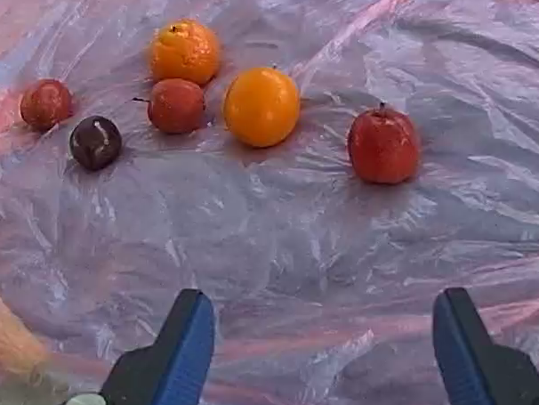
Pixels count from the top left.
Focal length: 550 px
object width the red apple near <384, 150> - 3.3 cm
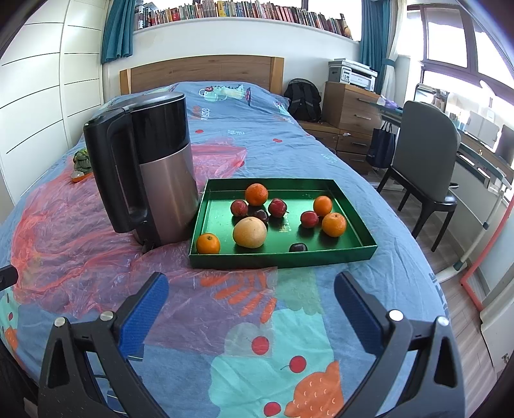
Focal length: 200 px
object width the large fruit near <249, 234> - 5.0 cm
